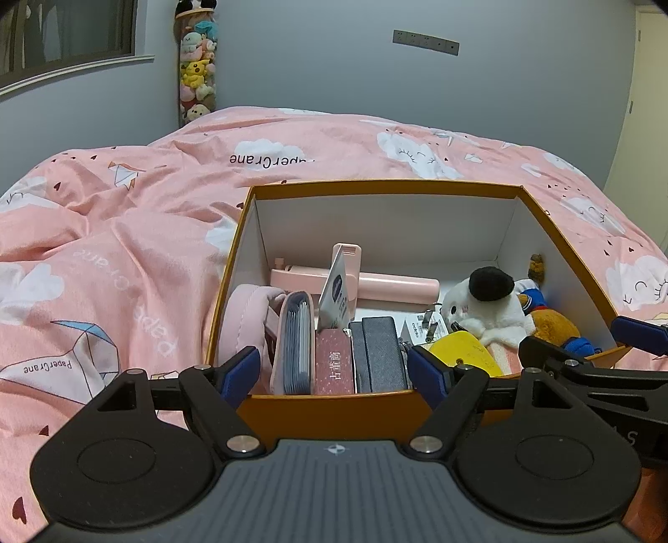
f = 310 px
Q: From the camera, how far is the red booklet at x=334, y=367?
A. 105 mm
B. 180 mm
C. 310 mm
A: B.
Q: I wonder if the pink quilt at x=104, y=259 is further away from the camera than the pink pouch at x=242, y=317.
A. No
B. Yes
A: B.
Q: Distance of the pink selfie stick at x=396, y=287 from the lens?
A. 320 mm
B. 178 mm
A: A.
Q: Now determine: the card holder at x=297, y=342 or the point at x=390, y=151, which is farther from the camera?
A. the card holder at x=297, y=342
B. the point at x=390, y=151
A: B.
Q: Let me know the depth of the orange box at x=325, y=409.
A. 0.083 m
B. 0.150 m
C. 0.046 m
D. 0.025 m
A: B.
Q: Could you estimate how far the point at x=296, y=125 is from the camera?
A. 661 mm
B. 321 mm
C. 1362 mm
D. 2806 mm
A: A.
